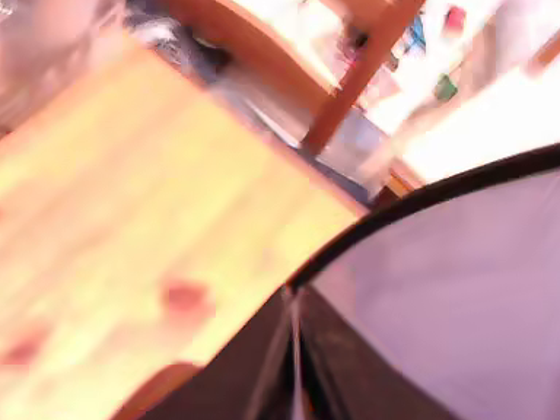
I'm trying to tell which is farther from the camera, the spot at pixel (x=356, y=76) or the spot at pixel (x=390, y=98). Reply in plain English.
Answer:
The spot at pixel (x=390, y=98) sits farther back.
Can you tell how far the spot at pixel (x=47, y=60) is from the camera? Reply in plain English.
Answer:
Around 0.465 meters.
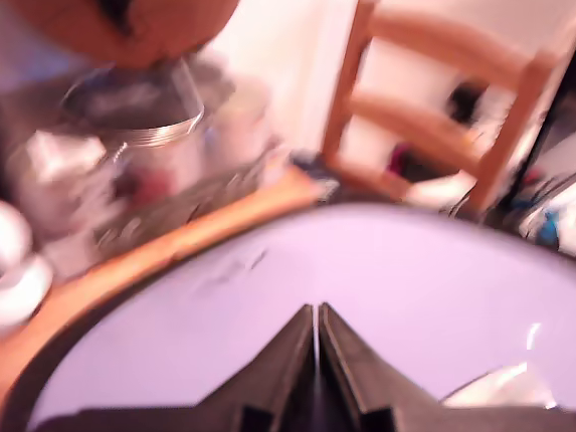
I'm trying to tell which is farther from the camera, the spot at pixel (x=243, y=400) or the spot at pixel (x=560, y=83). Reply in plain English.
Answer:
The spot at pixel (x=560, y=83) sits farther back.
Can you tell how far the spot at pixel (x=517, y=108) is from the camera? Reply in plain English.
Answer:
Around 0.593 meters.
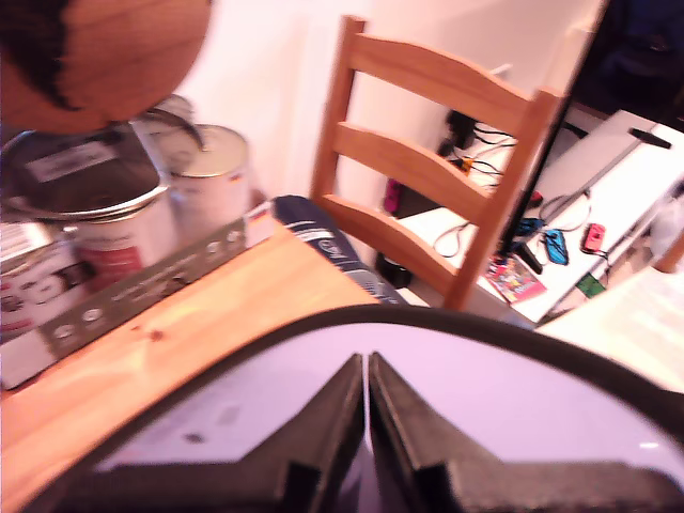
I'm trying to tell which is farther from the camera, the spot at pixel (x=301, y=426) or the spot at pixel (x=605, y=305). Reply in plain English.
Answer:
The spot at pixel (x=605, y=305) sits farther back.
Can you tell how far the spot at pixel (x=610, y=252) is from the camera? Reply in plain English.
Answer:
Around 1.189 meters.
